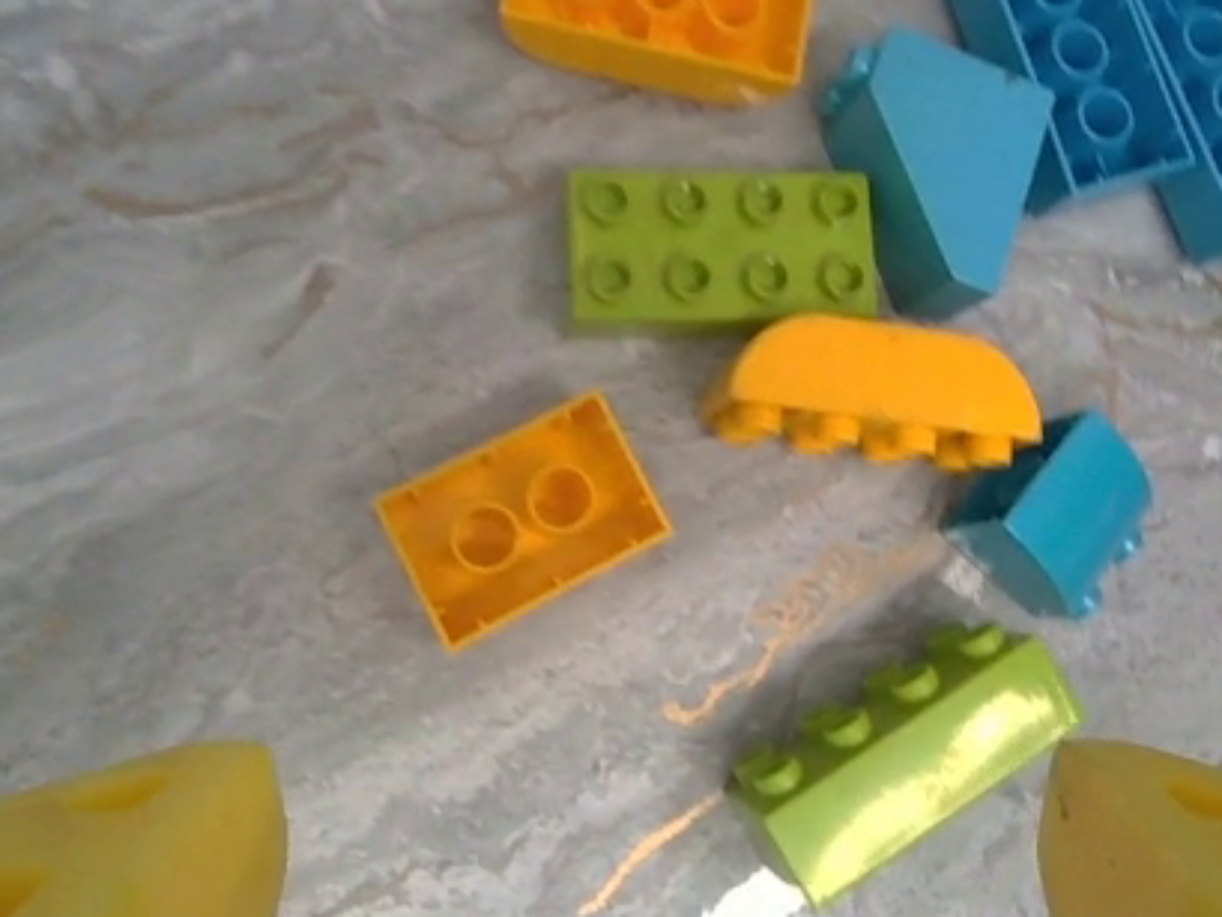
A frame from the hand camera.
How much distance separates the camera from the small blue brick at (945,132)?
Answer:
roughly 239 millimeters
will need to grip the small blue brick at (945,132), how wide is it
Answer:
roughly 45 millimeters
